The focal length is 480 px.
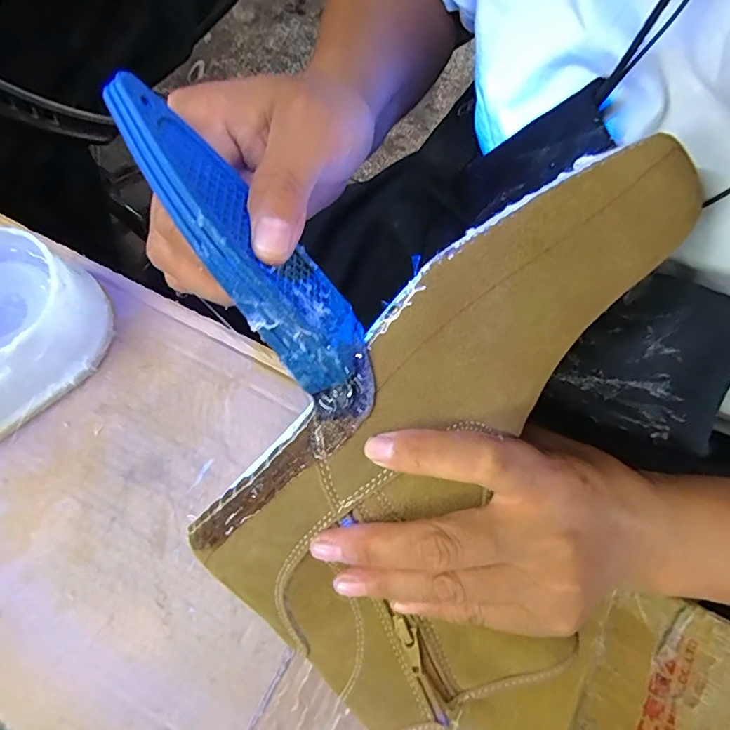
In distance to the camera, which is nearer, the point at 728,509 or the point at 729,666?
the point at 728,509

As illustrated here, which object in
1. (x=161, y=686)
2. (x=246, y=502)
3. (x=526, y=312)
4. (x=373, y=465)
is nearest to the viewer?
(x=526, y=312)

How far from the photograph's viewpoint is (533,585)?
7.45 inches

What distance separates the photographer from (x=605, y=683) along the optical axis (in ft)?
0.889

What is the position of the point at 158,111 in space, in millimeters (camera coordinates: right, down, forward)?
(-66, -81, 156)

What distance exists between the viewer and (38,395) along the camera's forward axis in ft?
0.960

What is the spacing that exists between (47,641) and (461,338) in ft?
0.916

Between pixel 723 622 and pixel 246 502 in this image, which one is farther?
pixel 723 622

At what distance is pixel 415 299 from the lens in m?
0.181

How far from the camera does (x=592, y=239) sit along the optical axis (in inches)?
6.34

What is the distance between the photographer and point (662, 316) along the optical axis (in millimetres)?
201

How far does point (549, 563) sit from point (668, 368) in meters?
0.102

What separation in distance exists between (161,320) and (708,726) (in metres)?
0.400

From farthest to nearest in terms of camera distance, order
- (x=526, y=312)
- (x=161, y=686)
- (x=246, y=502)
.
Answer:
(x=161, y=686)
(x=246, y=502)
(x=526, y=312)

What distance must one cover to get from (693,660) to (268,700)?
0.783ft

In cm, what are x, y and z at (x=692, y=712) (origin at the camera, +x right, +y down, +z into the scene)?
(18.0, 19.1, 26.7)

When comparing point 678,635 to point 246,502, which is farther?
point 678,635

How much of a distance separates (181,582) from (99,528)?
2.32 inches

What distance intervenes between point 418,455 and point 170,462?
0.618 ft

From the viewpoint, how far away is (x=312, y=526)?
204 millimetres

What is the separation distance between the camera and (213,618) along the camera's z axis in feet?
0.902

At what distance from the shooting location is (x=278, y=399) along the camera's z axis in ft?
1.008

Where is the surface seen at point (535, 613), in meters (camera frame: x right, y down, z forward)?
(0.068, 0.099, 0.194)
